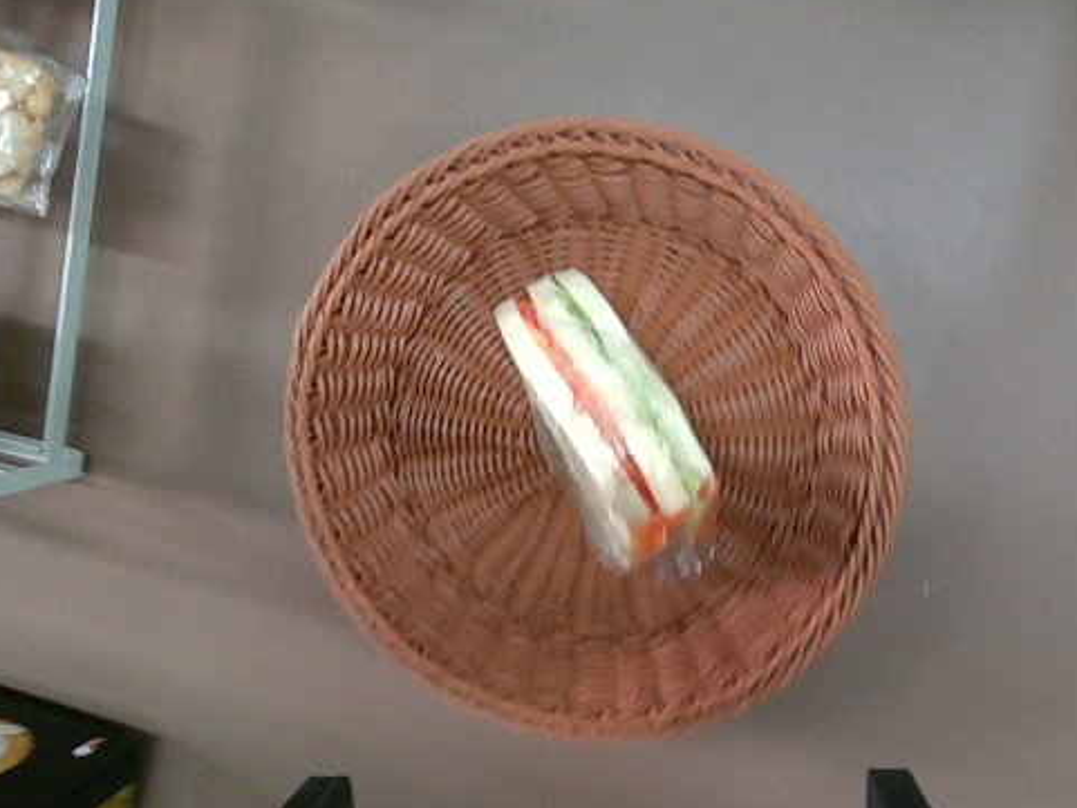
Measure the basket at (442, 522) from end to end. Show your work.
Physical size ≈ 28.9 cm
Endpoints: (287, 428), (905, 428)
Size in pixels = 905 − 287 = 618 px
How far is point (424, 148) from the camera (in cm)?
44.4
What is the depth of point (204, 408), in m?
0.474
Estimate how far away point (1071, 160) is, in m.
0.424
